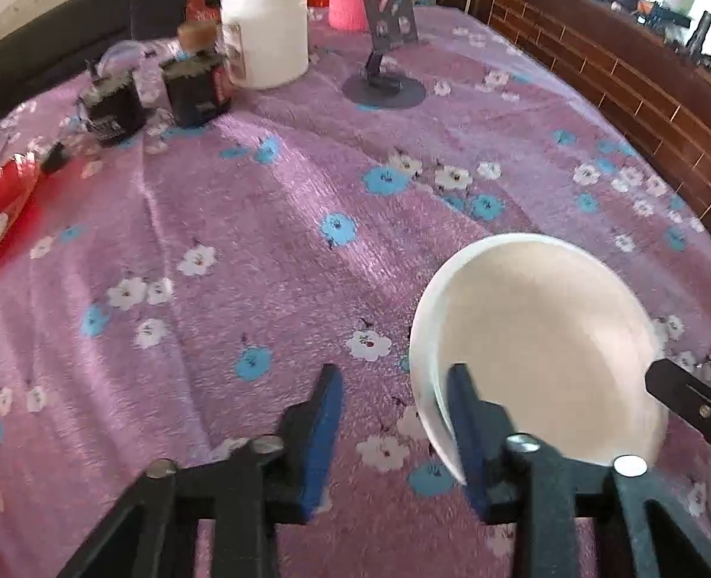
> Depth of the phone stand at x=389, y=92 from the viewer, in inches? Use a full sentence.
The phone stand at x=389, y=92 has a depth from the camera of 12.4 inches.
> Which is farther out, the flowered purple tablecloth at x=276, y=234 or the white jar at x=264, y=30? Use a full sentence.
Given the flowered purple tablecloth at x=276, y=234 and the white jar at x=264, y=30, the farther one from the lens is the white jar.
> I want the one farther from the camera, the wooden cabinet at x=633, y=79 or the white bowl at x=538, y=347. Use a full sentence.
Checking the wooden cabinet at x=633, y=79 against the white bowl at x=538, y=347, the farther from the camera turns out to be the wooden cabinet.
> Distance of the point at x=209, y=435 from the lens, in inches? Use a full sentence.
The picture puts the point at x=209, y=435 at a depth of 6.1 inches.
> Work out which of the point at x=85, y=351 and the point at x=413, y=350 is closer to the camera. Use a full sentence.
Of the point at x=413, y=350 and the point at x=85, y=351, the one nearer the lens is the point at x=413, y=350.
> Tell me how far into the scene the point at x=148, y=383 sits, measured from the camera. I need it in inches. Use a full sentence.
Seen from the camera, the point at x=148, y=383 lies at a depth of 6.5 inches.
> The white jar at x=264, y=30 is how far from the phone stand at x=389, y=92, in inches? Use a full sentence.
The distance of the phone stand at x=389, y=92 from the white jar at x=264, y=30 is about 5.4 inches.
